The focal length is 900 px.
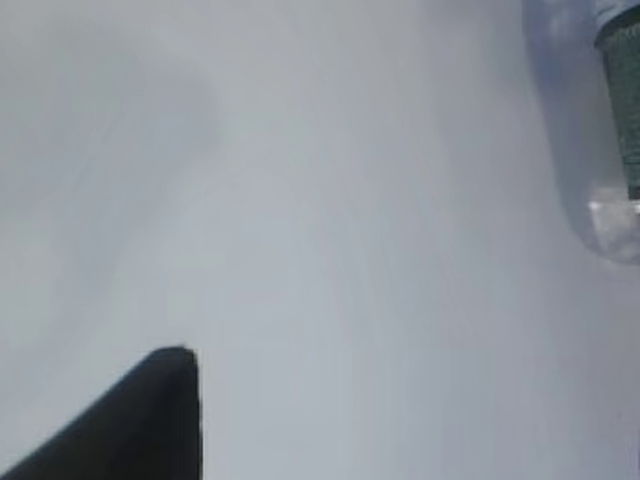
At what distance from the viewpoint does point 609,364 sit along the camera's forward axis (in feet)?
0.950

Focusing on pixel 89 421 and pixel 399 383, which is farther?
pixel 399 383

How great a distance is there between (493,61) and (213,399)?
14.1 cm

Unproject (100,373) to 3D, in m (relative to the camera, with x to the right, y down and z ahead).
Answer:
(-0.069, 0.042, 0.303)

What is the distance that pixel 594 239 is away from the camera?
287mm

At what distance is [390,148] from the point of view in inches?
11.43

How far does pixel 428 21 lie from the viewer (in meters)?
0.286

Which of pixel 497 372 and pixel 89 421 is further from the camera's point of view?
pixel 497 372

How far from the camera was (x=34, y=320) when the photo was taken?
0.304 m

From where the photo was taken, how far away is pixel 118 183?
298 millimetres

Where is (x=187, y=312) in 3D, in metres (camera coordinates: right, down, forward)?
(-0.042, 0.023, 0.300)

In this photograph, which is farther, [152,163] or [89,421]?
[152,163]

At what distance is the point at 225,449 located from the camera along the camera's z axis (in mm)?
302

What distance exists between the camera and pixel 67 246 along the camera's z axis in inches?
11.86

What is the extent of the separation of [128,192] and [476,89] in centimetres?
11.7

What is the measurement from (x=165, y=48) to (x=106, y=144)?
36mm

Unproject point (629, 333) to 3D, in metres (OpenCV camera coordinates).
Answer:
(0.100, 0.030, 0.288)

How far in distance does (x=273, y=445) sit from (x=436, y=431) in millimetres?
52

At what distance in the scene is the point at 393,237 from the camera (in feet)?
0.959

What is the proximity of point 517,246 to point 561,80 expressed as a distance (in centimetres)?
5.6

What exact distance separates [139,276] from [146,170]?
0.034 metres
